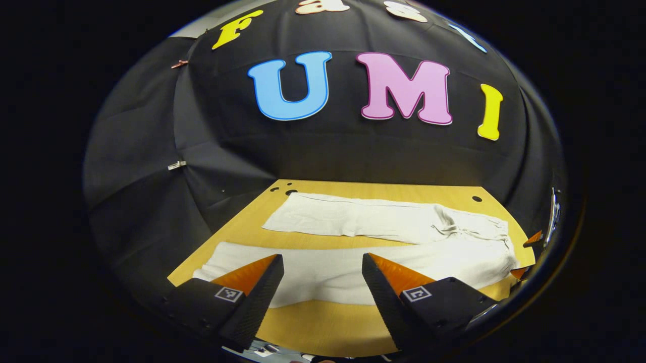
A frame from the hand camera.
Pixel column 283, row 105 sits 510mm from the camera.
The distance from the camera to pixel column 422, row 145 is 508mm.
The real-world distance between pixel column 240, row 239 and pixel column 225, row 260 is approximately 99mm.
